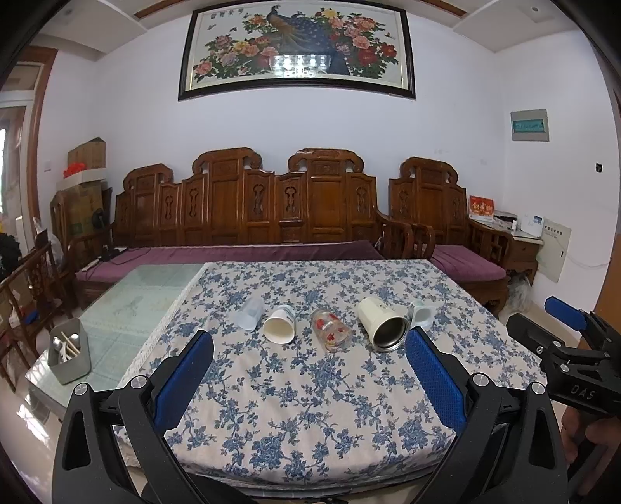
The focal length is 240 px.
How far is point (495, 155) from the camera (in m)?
1.510
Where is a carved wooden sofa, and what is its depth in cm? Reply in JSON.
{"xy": [248, 216], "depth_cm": 158.9}
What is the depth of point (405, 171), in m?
1.574
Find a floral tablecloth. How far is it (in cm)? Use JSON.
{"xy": [310, 406], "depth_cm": 36.2}
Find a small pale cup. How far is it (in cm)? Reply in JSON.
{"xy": [422, 313], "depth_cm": 56.2}
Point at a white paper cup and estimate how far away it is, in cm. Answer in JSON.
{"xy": [280, 329], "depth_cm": 51.2}
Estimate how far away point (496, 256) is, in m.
1.267
